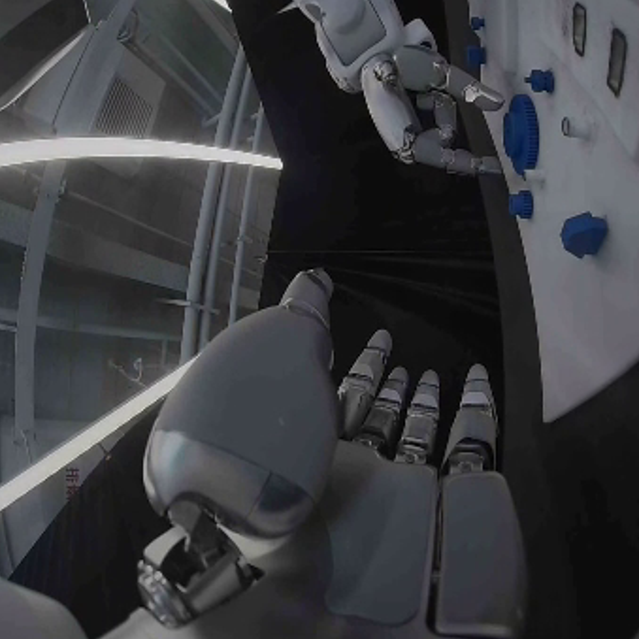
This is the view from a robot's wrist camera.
Input: Determine whether pixel 279,97 is positioned at a distance of less than 0.9 m from the camera. (Y/N)
Output: N
Input: What's the difference between how far pixel 189,204 is and how far pixel 136,223 is from the camera?
Output: ~0.40 m
Input: Work out how far pixel 81,389 is from the camera's viewpoint.
Output: ~1.57 m
Input: Is it more than 1.3 m from the camera to pixel 215,180? (Y/N)
Output: Y
Input: Which of these is closer to the viewer: pixel 360,229 or pixel 255,180?
Output: pixel 360,229
Input: Measure how far pixel 81,389 and pixel 279,97 are from each other.
Output: ~2.41 m
Input: Could you work out the distance between pixel 360,229 and pixel 189,204?
Output: ~1.85 m
